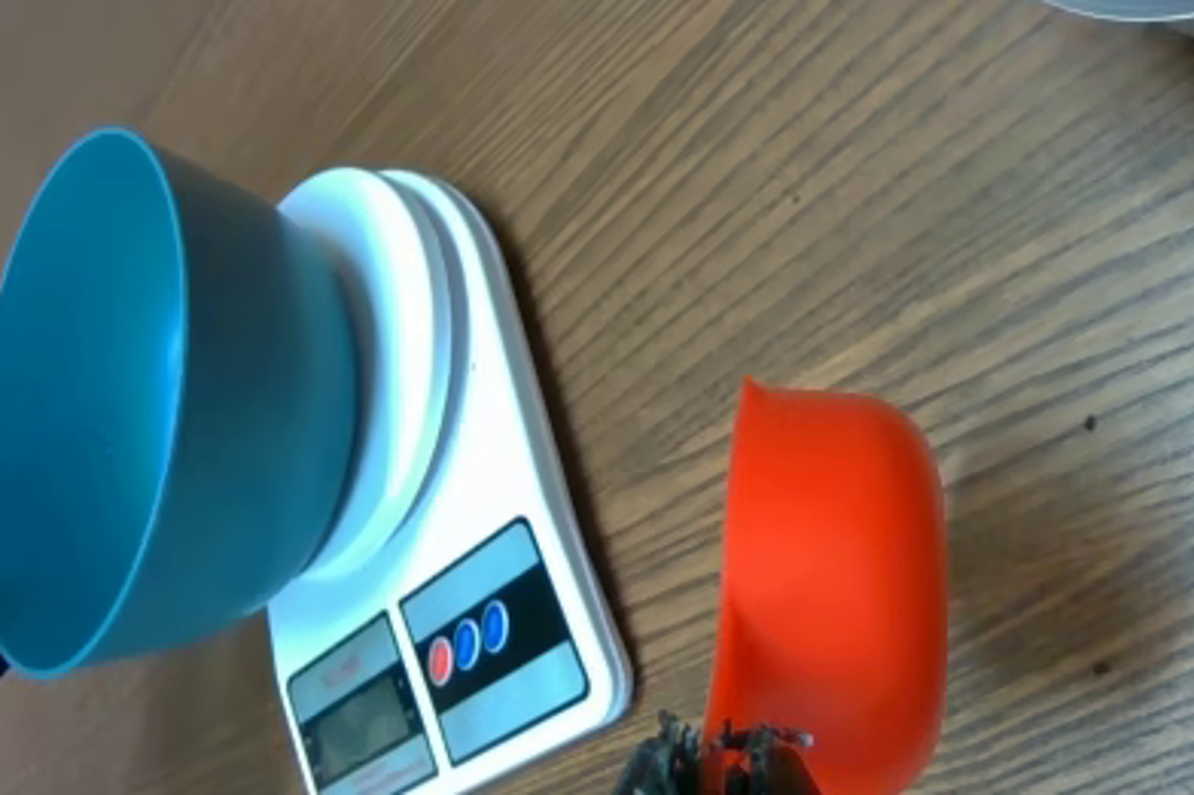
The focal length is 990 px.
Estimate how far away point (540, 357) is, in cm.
32.3
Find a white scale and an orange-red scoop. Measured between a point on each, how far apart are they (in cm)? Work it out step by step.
White scale: pixel (452, 665), depth ~ 30.2 cm
Orange-red scoop: pixel (830, 668), depth ~ 12.5 cm
Offset in the image plane ~ 10.9 cm
Depth offset = 30.2 - 12.5 = 17.7 cm
Straight-line distance = sqrt(offset in the image plane**2 + depth offset**2) = sqrt(10.9**2 + 17.7**2) = 20.8 cm
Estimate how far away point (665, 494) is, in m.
0.283
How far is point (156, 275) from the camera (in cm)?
35.5
